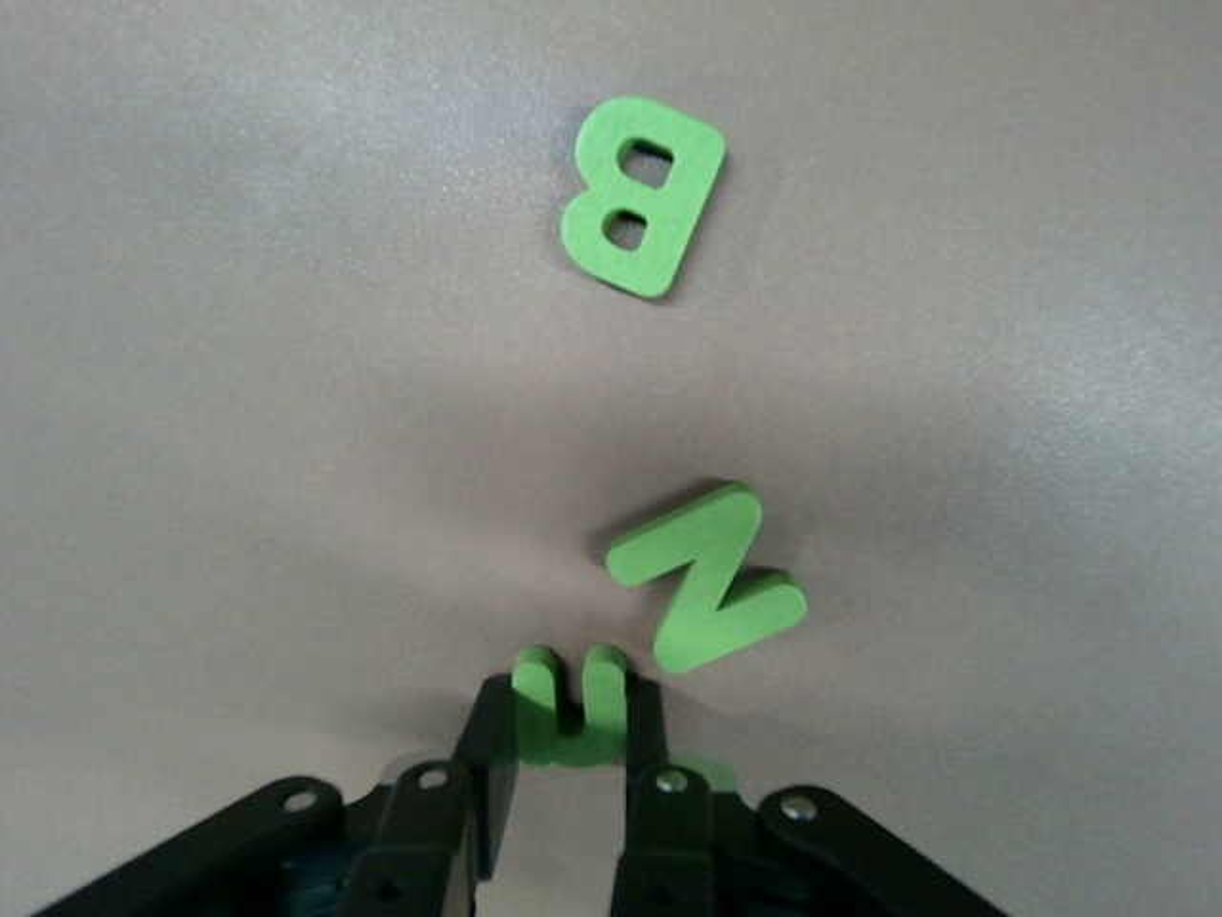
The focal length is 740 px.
Prompt: Ignore everything else; how wide is the green letter @ (x=631, y=123)? Round it. Say it as you would aloud.
Response: two centimetres

